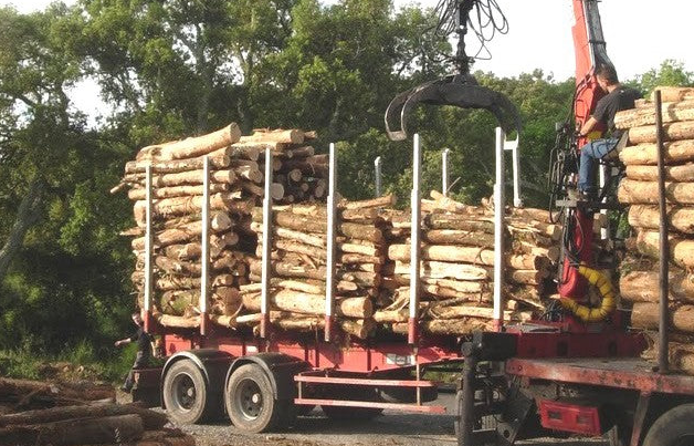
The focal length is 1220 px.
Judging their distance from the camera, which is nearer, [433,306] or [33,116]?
[433,306]

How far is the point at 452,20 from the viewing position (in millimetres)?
16267

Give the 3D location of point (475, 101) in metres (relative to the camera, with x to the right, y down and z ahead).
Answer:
(1.59, -1.51, 14.98)

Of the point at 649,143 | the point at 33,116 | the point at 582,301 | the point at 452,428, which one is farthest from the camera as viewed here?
the point at 33,116

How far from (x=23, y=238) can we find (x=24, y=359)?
26.4ft

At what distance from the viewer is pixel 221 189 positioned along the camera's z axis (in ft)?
54.3

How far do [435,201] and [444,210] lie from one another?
98 centimetres

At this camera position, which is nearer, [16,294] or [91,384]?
[91,384]

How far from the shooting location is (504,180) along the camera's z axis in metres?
12.9

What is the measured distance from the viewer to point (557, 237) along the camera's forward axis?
13.1m

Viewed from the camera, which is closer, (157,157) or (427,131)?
(157,157)

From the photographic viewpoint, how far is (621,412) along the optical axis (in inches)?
422

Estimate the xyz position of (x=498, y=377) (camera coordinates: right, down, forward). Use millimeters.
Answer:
(1462, 1487, 11711)

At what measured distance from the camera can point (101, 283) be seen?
33432mm

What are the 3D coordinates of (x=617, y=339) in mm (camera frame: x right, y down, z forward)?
(2818, 1209, 12664)

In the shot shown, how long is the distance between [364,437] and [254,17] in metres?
22.0

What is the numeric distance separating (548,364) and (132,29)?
983 inches

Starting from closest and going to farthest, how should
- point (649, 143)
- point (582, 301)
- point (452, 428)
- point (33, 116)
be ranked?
point (649, 143), point (582, 301), point (452, 428), point (33, 116)

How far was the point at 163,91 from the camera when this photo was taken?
1317 inches

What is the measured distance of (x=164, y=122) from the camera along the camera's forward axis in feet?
107

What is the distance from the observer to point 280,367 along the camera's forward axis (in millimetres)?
15426

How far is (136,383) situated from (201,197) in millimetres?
3010

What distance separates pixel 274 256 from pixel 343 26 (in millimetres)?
19736
